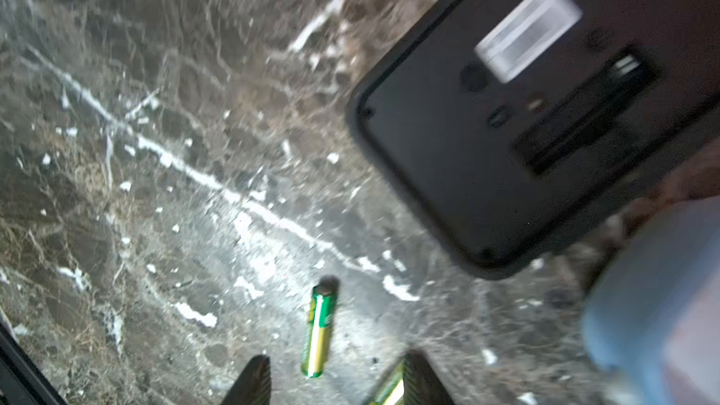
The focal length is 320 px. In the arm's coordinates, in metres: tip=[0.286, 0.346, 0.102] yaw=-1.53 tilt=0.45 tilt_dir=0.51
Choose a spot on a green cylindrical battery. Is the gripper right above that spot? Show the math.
Green cylindrical battery: at (324, 294)
Spot straight below the gripper: (370, 270)
Offset right in the image ≈ -0.026 m
Offset up in the image ≈ -0.014 m
Image right, in the arm's axes = (cos(yaw), sin(yaw)) = (cos(-1.53), sin(-1.53)) = (0.041, -0.999)
Image up, in the arm's axes = (-sin(yaw), cos(yaw)) = (0.999, 0.041)
Move = offset right × image right + offset up × image up = -0.026 × (0.041, -0.999) + (-0.014) × (0.999, 0.041) = (-0.015, 0.025) m
Goal = tip + move = (0.286, 0.346) + (-0.015, 0.025) = (0.271, 0.371) m
Distance to move = √((-0.015)² + 0.025²) = 0.029 m
Lined up (within 0.02 m)? 0.029 ≥ 0.02, so no
